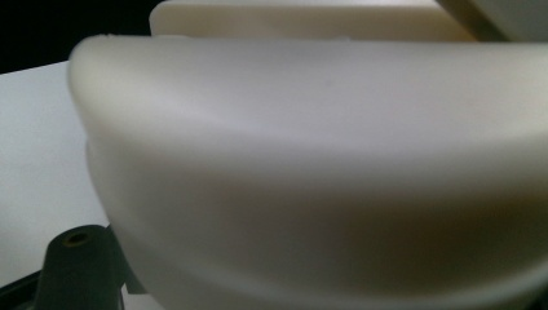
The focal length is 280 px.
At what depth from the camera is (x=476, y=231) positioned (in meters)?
0.076

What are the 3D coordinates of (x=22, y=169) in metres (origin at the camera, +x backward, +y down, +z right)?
(-0.193, 0.011, -0.173)

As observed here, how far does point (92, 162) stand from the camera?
0.197 meters

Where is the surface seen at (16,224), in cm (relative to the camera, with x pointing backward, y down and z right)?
(-15.6, 3.9, -14.4)

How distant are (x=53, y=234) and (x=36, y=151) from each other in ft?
0.304

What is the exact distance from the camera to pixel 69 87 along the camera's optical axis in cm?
30.0

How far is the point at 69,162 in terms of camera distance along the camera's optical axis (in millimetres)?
200

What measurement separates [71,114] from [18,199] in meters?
0.109

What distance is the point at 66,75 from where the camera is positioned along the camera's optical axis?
0.329 m

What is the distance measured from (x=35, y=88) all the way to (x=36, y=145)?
123 millimetres

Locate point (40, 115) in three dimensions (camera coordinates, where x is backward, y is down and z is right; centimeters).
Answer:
(-25.2, -3.5, -21.0)

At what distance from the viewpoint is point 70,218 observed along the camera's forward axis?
6.28 inches

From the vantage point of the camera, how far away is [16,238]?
0.149 metres

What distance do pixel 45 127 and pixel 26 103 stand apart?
5.9 centimetres

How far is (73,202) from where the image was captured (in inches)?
6.69

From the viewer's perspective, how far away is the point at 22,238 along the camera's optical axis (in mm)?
149
